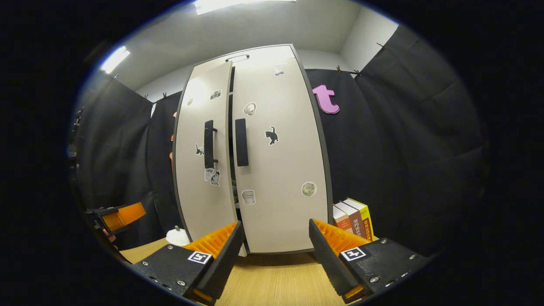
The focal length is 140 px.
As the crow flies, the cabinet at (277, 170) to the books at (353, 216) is 27.7 cm.
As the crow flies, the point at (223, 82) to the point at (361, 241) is 51.3 cm.
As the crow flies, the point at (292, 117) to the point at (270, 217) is 32.7 cm.
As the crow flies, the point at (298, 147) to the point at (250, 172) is 15.1 cm.
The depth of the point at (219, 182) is 33.0 cm.
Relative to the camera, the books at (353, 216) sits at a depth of 31.8 cm.
